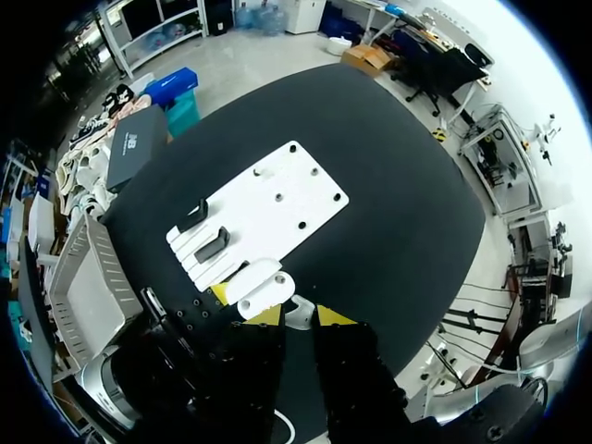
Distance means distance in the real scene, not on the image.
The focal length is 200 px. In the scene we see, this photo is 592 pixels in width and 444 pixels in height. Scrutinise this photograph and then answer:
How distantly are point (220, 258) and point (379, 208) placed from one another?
0.981 ft

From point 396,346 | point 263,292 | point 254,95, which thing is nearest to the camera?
point 263,292

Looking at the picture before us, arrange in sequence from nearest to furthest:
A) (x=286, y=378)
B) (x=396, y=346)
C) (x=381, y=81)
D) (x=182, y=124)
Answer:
(x=286, y=378)
(x=396, y=346)
(x=182, y=124)
(x=381, y=81)

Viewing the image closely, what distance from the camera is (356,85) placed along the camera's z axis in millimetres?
414

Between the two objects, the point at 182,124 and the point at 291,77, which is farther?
the point at 182,124

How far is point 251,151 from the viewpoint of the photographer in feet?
1.111

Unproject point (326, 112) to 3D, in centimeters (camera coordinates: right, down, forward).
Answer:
(5.8, -27.0, 37.7)

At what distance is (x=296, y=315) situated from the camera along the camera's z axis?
11.4cm

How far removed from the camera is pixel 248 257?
0.982 feet

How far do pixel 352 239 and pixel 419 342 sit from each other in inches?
11.33

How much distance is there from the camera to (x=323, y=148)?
35.7 cm

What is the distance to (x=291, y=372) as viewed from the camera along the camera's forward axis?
28.3 cm

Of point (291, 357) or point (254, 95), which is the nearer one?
point (291, 357)

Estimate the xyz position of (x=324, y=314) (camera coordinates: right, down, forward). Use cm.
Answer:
(1.3, 4.5, 10.0)

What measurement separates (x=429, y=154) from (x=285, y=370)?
23.28 inches

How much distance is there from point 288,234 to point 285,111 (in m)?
0.271

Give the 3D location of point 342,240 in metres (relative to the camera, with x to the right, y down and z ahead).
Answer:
(0.073, 0.015, 0.331)

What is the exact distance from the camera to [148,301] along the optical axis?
0.421ft

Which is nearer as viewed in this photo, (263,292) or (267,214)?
(263,292)

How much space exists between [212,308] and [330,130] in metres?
0.384

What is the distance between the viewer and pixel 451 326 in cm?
116.1

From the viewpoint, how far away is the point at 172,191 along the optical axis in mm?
308

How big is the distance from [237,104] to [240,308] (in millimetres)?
419
